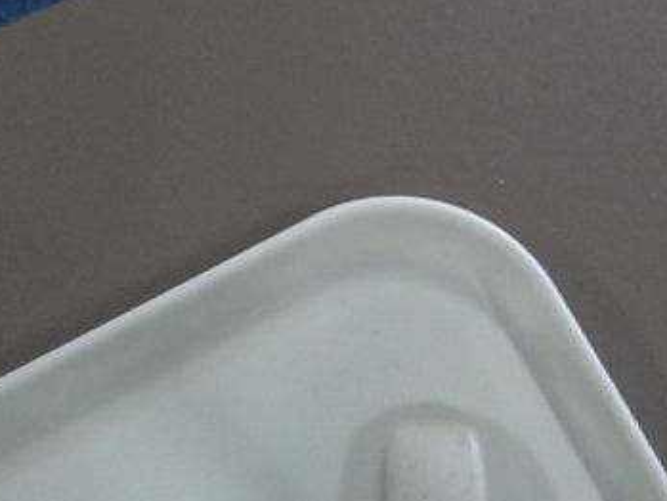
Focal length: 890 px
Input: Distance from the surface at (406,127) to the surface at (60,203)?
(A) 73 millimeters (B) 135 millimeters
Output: (A)
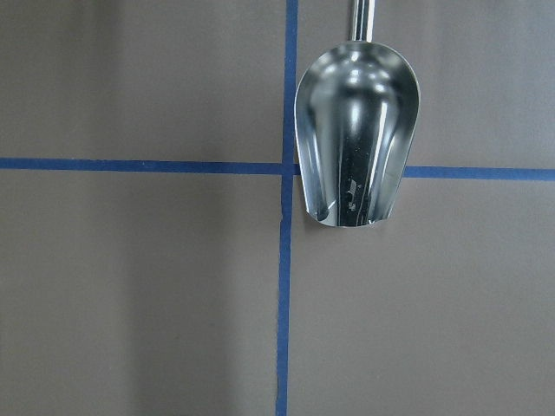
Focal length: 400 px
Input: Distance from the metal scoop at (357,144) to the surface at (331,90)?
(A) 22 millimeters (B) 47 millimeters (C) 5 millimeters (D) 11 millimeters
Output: (B)
